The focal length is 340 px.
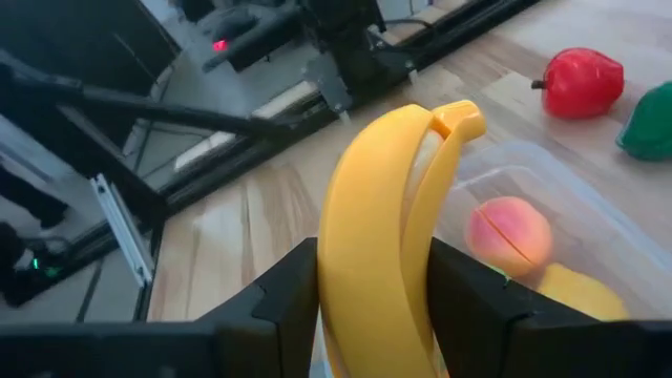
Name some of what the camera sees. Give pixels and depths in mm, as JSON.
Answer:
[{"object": "yellow banana", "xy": [383, 242], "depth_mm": 80}, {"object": "peach-pink fruit", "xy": [506, 236], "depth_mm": 211}]

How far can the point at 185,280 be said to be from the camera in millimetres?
391

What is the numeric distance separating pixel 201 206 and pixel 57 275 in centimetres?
26.1

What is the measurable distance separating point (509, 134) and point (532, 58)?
128 mm

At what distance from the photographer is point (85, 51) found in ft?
11.376

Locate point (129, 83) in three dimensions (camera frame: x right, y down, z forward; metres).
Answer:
(-2.370, -1.232, 3.858)

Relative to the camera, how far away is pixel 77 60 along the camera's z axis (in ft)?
11.095

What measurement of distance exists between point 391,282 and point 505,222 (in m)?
0.168

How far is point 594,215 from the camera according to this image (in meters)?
0.241

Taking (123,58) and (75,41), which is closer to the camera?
(75,41)

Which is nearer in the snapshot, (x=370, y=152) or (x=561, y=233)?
(x=370, y=152)

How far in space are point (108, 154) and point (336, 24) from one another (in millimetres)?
331

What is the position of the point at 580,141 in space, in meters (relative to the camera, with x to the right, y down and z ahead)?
(0.206, -0.042, 0.286)

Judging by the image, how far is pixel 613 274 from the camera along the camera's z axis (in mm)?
212

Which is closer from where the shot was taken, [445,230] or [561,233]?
[561,233]

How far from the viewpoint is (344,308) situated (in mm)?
81

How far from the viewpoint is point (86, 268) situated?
513 millimetres

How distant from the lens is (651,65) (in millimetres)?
305
